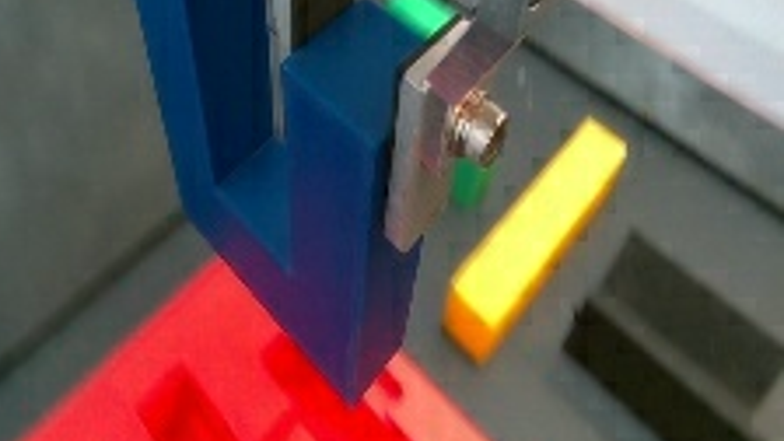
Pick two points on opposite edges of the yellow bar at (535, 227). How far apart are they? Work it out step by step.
Physical span ≈ 20.4 cm
Endpoints: (456, 337), (607, 130)
Span in pixels = √((607 − 456)² + (337 − 130)²) = 256 px
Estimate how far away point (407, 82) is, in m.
0.113
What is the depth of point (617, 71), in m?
0.544
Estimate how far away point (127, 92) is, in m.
0.422
